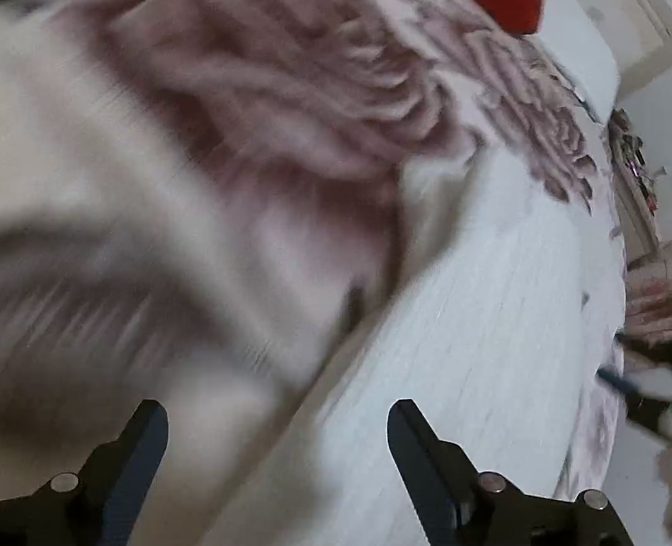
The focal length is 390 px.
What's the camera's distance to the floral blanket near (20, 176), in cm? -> 17.0 cm
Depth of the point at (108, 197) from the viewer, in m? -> 0.195 m
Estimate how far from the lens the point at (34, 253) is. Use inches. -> 6.4 in
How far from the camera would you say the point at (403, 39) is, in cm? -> 46.7 cm
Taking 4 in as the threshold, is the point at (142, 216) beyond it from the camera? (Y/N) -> Y
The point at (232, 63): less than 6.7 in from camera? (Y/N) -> N
